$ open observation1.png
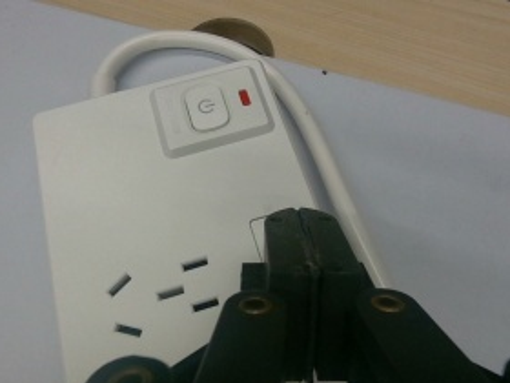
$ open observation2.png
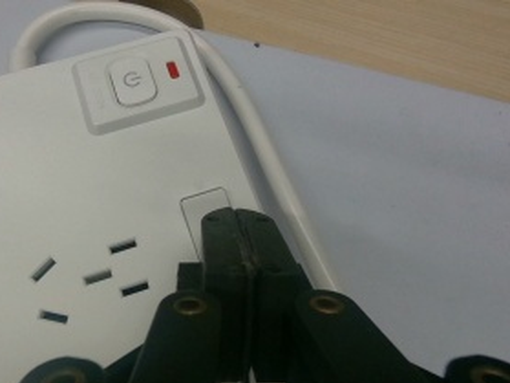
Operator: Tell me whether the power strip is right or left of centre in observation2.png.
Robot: left
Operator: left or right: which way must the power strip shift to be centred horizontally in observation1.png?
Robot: right
